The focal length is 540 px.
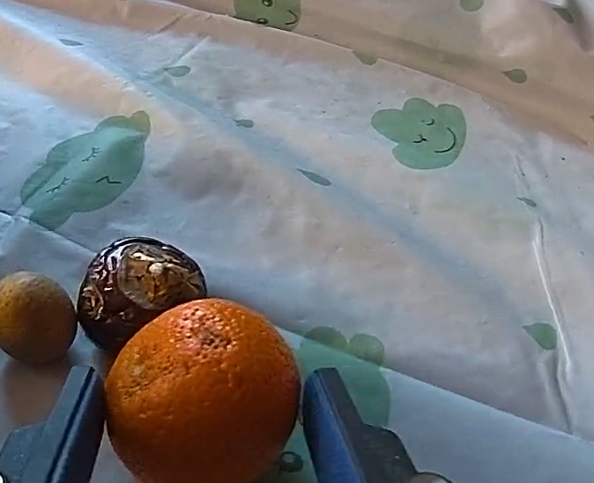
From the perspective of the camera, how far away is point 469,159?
23.0 cm

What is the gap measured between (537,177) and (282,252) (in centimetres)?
12.9

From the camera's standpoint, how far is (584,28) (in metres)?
0.27

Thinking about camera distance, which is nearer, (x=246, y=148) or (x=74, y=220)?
(x=74, y=220)

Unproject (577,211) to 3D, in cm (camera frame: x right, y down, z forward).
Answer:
(12.3, -1.2, 21.2)

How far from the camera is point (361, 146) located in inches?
8.96

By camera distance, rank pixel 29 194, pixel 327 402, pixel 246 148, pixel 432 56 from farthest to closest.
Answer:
pixel 432 56, pixel 246 148, pixel 29 194, pixel 327 402

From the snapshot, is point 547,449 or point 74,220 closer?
point 547,449

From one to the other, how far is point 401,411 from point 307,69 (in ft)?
0.61

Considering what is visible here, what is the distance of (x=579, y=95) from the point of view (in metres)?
0.26

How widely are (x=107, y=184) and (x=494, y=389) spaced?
0.15 metres

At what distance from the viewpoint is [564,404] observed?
0.15 meters

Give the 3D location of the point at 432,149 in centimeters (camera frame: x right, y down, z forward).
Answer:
(6.1, -4.0, 23.3)

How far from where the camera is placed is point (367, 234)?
18.9 centimetres

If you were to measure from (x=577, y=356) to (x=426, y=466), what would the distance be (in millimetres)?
68

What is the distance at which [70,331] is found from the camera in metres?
0.14

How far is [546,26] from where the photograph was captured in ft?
0.87

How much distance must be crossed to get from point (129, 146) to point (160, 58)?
0.08 m

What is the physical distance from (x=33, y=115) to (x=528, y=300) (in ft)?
0.72

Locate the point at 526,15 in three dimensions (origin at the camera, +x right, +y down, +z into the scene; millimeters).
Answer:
(134, -125, 268)

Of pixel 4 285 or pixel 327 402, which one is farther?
pixel 4 285

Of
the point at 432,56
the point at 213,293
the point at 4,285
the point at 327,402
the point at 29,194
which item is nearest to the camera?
the point at 327,402

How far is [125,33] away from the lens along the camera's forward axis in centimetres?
28.3
